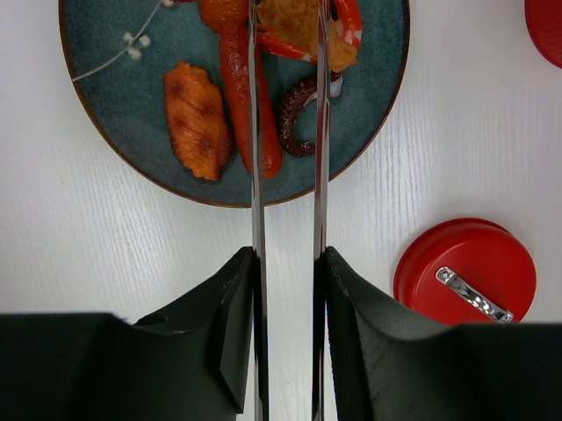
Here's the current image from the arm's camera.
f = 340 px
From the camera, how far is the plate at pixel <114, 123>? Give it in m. Roughly 0.222 metres.
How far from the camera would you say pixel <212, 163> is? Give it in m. Roughly 0.225 metres.
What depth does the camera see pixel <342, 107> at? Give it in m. Roughly 0.231 metres.
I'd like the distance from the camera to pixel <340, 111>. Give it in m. Roughly 0.231 metres.
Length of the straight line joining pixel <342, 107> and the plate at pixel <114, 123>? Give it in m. Roughly 0.150 metres.
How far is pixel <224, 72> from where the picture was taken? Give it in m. Roughly 0.209 metres.
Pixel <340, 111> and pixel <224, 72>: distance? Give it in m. Roughly 0.080 metres.
